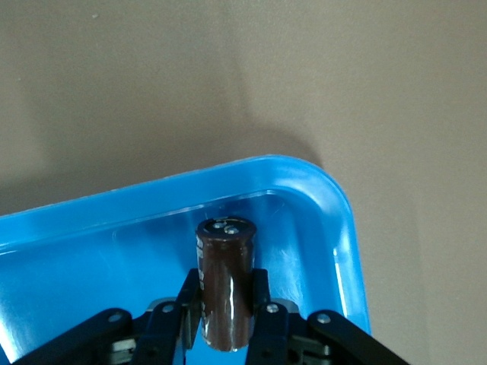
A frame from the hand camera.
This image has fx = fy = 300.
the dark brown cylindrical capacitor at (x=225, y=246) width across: 2.4 cm
